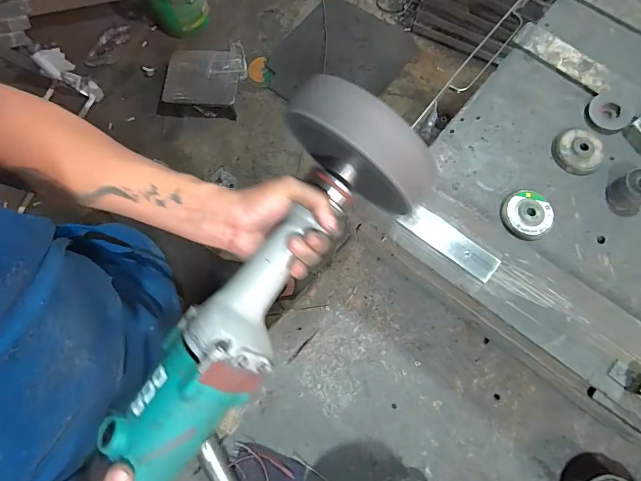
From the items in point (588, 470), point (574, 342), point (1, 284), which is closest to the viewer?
point (1, 284)

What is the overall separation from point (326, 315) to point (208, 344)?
0.277 meters

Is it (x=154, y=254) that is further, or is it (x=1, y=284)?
(x=154, y=254)

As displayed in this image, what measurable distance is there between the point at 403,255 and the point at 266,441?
34.0 cm

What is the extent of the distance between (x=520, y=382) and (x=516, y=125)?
1.458 ft

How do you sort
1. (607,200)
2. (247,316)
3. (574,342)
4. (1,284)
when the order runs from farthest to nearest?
(607,200) > (574,342) > (247,316) > (1,284)

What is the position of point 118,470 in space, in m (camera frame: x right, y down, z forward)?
(-0.175, 0.201, 0.310)

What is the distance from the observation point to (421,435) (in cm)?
51.7

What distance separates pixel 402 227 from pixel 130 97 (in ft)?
5.984

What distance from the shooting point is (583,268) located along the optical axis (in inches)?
22.27

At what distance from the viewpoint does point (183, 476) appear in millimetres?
517

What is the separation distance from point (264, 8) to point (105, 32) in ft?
2.719

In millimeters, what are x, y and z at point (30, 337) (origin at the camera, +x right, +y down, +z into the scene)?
(-198, 66, 245)

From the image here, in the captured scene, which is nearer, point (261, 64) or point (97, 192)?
point (97, 192)

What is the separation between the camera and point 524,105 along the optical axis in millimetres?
662

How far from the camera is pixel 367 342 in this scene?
0.559 metres

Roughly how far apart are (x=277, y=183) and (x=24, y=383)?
0.240 metres

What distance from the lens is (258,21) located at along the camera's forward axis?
1881 mm

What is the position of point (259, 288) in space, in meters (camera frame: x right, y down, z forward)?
(-0.060, 0.048, 0.356)

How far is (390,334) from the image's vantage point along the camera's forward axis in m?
0.558

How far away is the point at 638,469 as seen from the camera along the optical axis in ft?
1.620

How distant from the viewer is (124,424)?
0.327 m

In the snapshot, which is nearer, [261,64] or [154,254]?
[154,254]
